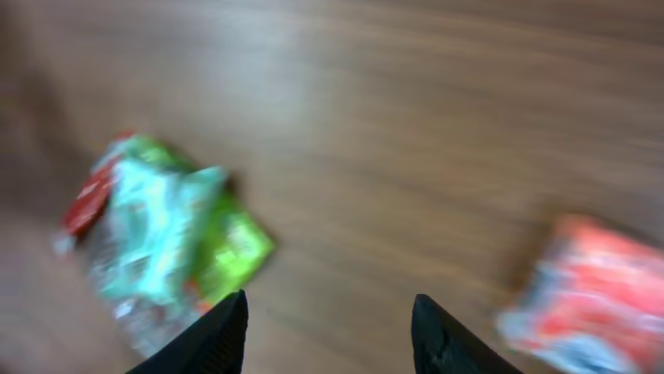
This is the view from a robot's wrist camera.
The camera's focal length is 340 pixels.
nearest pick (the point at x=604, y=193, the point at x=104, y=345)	the point at x=604, y=193
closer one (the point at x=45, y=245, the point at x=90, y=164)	the point at x=90, y=164
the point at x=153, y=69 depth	10.4 inches
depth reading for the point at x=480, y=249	7.8 inches
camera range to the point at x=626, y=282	5.8 inches
